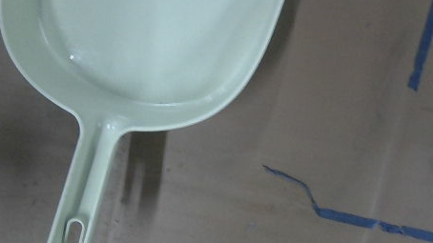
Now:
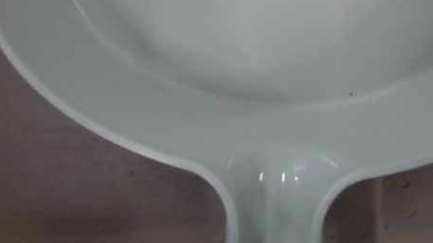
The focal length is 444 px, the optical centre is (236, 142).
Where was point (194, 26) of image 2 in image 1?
[95, 54]
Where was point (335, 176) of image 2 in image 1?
[123, 127]
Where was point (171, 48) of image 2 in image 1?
[82, 61]
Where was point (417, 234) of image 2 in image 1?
[181, 176]
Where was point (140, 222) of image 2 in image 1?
[48, 142]
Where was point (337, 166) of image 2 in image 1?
[126, 124]
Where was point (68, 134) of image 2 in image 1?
[22, 90]
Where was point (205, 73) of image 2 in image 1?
[96, 77]
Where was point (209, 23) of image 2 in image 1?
[103, 55]
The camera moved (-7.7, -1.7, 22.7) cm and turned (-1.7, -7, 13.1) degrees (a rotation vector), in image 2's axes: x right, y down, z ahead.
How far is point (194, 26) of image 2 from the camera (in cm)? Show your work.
In image 1: (95, 54)
Lens distortion: small
Corrected for the turn = (95, 54) rotated by (1.7, 7, -13.1) degrees = (135, 71)
Shift in x = 135 − 194 = -59 px
Pixels from centre = 135 − 236 = -101 px
Depth = (focal length × move right − pixels from centre × move ahead) / shift = (444 × (-7.7) − (-101) × 22.7) / (-59) = (-3418.8 − (-2292.7)) / (-59) = -1126.1 / (-59) = 19.1 cm
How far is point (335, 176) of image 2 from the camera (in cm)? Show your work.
In image 1: (123, 127)
Lens distortion: small
Corrected for the turn = (123, 127) rotated by (1.7, 7, -13.1) degrees = (177, 134)
Shift in x = 177 − 335 = -158 px
Pixels from centre = 177 − 236 = -59 px
Depth = (focal length × move right − pixels from centre × move ahead) / shift = (444 × (-7.7) − (-59) × 22.7) / (-158) = (-3418.8 − (-1339.3)) / (-158) = -2079.5 / (-158) = 13.2 cm
